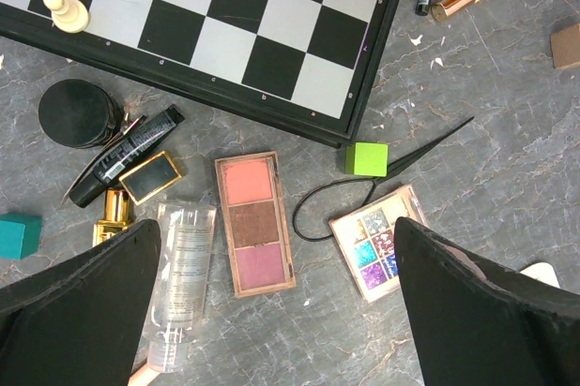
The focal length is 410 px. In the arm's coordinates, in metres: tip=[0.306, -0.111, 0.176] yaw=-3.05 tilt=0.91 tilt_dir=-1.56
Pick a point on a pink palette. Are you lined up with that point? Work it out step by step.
Pink palette: at (254, 222)
Going straight down, the gripper lands at: (254, 205)
Offset right in the picture: about 0.000 m
Offset up in the picture: about -0.013 m
Picture right, in the arm's axes = (cos(yaw), sin(yaw)) = (cos(-3.05), sin(-3.05)) = (-0.996, -0.091)
Picture up, in the arm's axes = (-sin(yaw), cos(yaw)) = (0.091, -0.996)
Move = offset right * picture right + offset up * picture up = 0.000 * (-0.996, -0.091) + (-0.013) * (0.091, -0.996) = (-0.001, 0.013) m
Goal = tip + move = (0.306, -0.111) + (-0.001, 0.013) = (0.305, -0.098) m
Length of the move = sqrt((-0.001)^2 + 0.013^2) = 0.013 m
Lined up (within 0.02 m)? 0.013 < 0.02, so yes
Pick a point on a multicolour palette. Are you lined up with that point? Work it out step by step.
Multicolour palette: at (373, 242)
Going straight down, the gripper lands at: (254, 205)
Offset right in the picture: about 0.094 m
Offset up in the picture: about -0.030 m
Picture right, in the arm's axes = (cos(yaw), sin(yaw)) = (cos(-3.05), sin(-3.05)) = (-0.996, -0.091)
Picture up, in the arm's axes = (-sin(yaw), cos(yaw)) = (0.091, -0.996)
Move = offset right * picture right + offset up * picture up = 0.094 * (-0.996, -0.091) + (-0.030) * (0.091, -0.996) = (-0.096, 0.021) m
Goal = tip + move = (0.306, -0.111) + (-0.096, 0.021) = (0.210, -0.090) m
Length of the move = sqrt((-0.096)^2 + 0.021^2) = 0.098 m
Lined up (within 0.02 m)? 0.098 >= 0.02, so no
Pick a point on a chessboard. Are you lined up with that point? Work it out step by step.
Chessboard: at (187, 16)
Going straight down, the gripper lands at: (254, 205)
Offset right in the picture: about -0.047 m
Offset up in the picture: about 0.127 m
Picture right, in the arm's axes = (cos(yaw), sin(yaw)) = (cos(-3.05), sin(-3.05)) = (-0.996, -0.091)
Picture up, in the arm's axes = (-sin(yaw), cos(yaw)) = (0.091, -0.996)
Move = offset right * picture right + offset up * picture up = -0.047 * (-0.996, -0.091) + 0.127 * (0.091, -0.996) = (0.058, -0.122) m
Goal = tip + move = (0.306, -0.111) + (0.058, -0.122) = (0.364, -0.233) m
Length of the move = sqrt(0.058^2 + (-0.122)^2) = 0.135 m
Lined up (within 0.02 m)? 0.135 >= 0.02, so no
